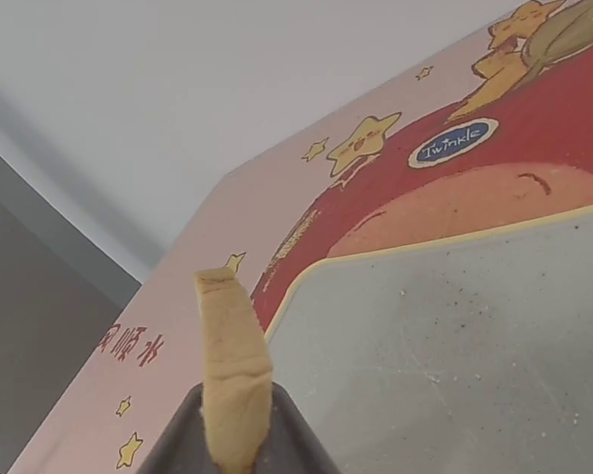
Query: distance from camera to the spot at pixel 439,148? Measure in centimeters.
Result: 25.0cm
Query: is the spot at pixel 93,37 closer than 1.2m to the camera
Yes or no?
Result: yes
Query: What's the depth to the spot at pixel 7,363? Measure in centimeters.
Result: 66.2cm
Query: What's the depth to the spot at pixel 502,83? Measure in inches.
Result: 9.6in
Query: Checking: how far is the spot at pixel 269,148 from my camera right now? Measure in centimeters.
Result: 56.2cm
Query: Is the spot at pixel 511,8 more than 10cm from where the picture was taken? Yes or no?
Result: yes
